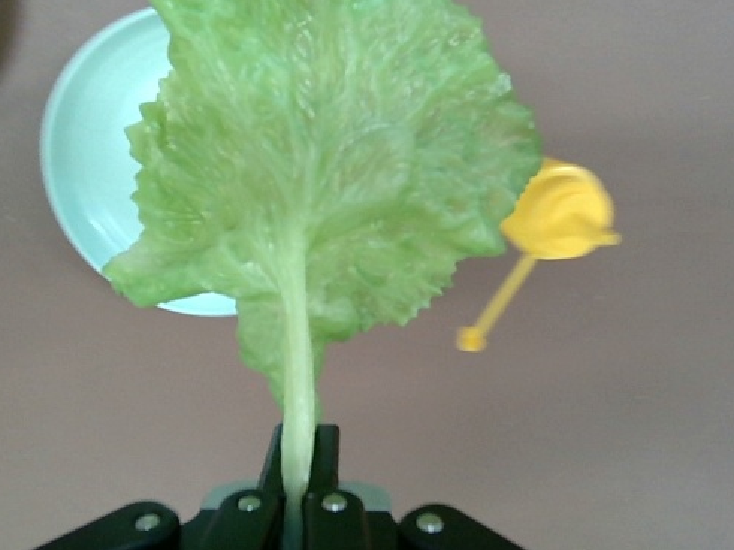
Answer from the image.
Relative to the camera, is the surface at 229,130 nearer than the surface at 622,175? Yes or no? Yes.
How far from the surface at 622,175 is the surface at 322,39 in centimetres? Around 35.6cm.
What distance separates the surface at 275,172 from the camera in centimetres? Around 13.7cm.
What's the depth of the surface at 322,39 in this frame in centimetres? Around 13.4cm.
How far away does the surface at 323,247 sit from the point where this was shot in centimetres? Around 14.4cm.
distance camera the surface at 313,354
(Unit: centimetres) Around 15.0cm.
